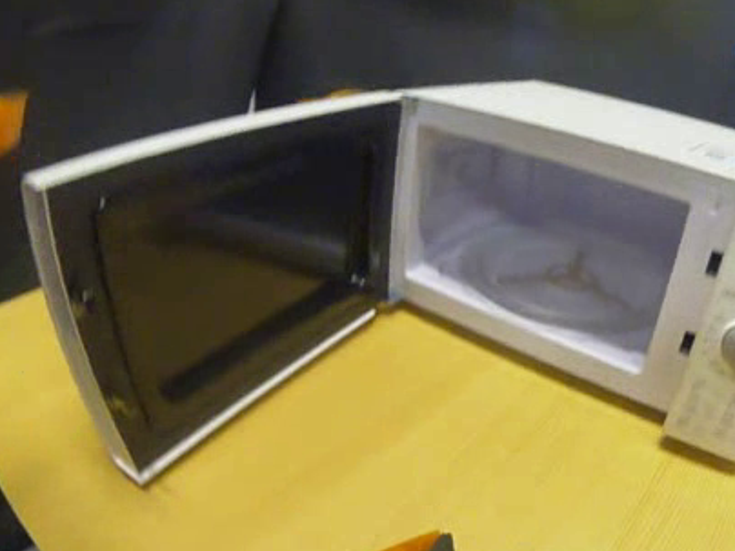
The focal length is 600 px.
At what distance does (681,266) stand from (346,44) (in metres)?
0.81

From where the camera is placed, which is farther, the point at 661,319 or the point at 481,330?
the point at 481,330

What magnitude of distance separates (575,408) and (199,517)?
328mm

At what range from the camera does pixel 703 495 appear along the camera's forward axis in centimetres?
36.2

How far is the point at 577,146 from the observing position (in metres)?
0.41

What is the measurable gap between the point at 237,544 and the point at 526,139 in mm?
400

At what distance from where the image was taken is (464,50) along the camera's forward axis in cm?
91.3

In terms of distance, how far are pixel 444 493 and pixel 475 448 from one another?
0.190 feet

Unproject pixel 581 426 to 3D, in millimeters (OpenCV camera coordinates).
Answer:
(173, 145, 450)

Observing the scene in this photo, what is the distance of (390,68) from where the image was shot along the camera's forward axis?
3.250 ft

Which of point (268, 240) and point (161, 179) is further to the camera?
point (268, 240)

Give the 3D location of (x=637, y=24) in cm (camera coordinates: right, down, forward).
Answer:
(36.0, -43.1, 72.2)

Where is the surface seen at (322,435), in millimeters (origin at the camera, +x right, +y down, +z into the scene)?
(-41, 138, 445)

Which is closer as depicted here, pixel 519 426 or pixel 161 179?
pixel 161 179

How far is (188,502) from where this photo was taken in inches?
14.88

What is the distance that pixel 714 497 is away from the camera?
14.13 inches

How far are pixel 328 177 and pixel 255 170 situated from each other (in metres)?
0.09

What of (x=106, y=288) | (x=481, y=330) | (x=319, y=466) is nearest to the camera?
(x=106, y=288)

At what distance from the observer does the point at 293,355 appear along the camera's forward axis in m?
0.51

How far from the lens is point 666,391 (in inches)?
17.09

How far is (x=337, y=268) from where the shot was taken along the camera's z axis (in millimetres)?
536

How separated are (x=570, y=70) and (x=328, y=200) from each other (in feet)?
1.77

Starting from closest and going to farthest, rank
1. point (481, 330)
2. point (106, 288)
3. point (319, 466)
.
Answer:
point (106, 288) < point (319, 466) < point (481, 330)
